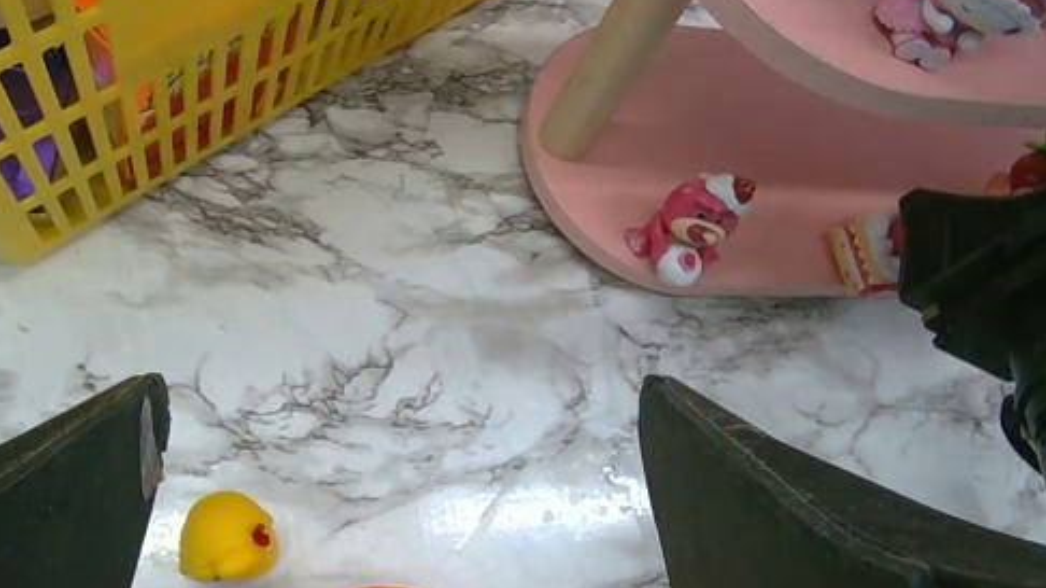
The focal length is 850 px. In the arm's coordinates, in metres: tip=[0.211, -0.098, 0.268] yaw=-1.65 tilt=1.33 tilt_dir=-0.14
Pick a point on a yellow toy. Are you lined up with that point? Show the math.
Yellow toy: pixel (227, 530)
Where the gripper would land if lowered straight down: (290, 576)
Error right in the picture ≈ -0.030 m
Error up in the picture ≈ 0.010 m
Picture right, in the arm's axes = (cos(yaw), sin(yaw)) = (cos(-1.65), sin(-1.65)) = (-0.079, -0.997)
Picture up, in the arm's axes = (-sin(yaw), cos(yaw)) = (0.997, -0.079)
Move = error right × picture right + error up × picture up = -0.030 × (-0.079, -0.997) + 0.010 × (0.997, -0.079) = (0.012, 0.029) m
New position = tip + move = (0.211, -0.098) + (0.012, 0.029) = (0.223, -0.069) m
Length of the move = √(0.012² + 0.029²) = 0.031 m
Lined up (within 0.02 m)? 0.031 ≥ 0.02, so no
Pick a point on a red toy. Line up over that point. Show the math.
Red toy: pixel (681, 238)
Where the gripper would land if lowered straight down: (290, 576)
Error right in the picture ≈ 0.177 m
Error up in the picture ≈ 0.159 m
Picture right, in the arm's axes = (cos(yaw), sin(yaw)) = (cos(-1.65), sin(-1.65)) = (-0.079, -0.997)
Picture up, in the arm's axes = (-sin(yaw), cos(yaw)) = (0.997, -0.079)
Move = error right × picture right + error up × picture up = 0.177 × (-0.079, -0.997) + 0.159 × (0.997, -0.079) = (0.145, -0.189) m
New position = tip + move = (0.211, -0.098) + (0.145, -0.189) = (0.356, -0.287) m
Length of the move = √(0.145² + (-0.189)²) = 0.238 m
Already lined up (within 0.02 m)? 0.238 ≥ 0.02, so no
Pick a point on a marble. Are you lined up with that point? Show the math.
Marble: pixel (394, 358)
Where the gripper would land if lowered straight down: (290, 576)
Error right in the picture ≈ 0.045 m
Error up in the picture ≈ 0.107 m
Picture right, in the arm's axes = (cos(yaw), sin(yaw)) = (cos(-1.65), sin(-1.65)) = (-0.079, -0.997)
Picture up, in the arm's axes = (-sin(yaw), cos(yaw)) = (0.997, -0.079)
Move = error right × picture right + error up × picture up = 0.045 × (-0.079, -0.997) + 0.107 × (0.997, -0.079) = (0.103, -0.053) m
New position = tip + move = (0.211, -0.098) + (0.103, -0.053) = (0.314, -0.151) m
Length of the move = √(0.103² + (-0.053)²) = 0.116 m
Lined up (within 0.02 m)? 0.116 ≥ 0.02, so no
